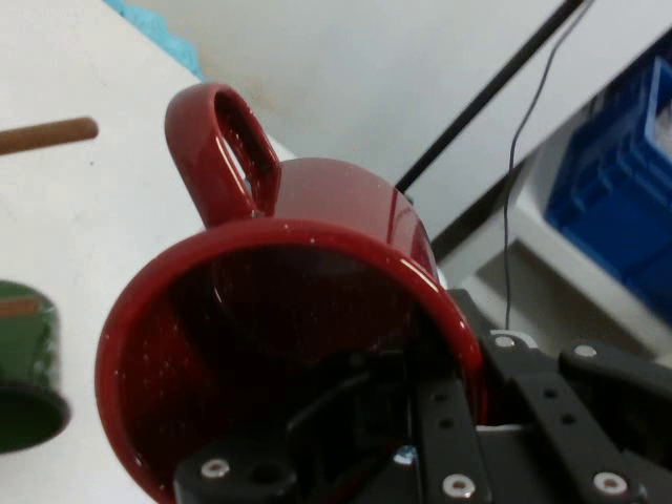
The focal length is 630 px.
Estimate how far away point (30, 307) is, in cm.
34.3
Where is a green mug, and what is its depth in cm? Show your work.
Position in the image: (34, 410)
Edge pixels: (34, 290), (34, 445)
Span in the image = 445 - 290 = 155 px
Actual span ≈ 9.0 cm
Distance = focal length * actual span / span in the image = 630 * 9.0 / 155 = 36.6 cm
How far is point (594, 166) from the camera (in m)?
0.908
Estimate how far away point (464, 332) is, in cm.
14.4
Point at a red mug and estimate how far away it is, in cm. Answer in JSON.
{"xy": [309, 267], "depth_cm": 21.2}
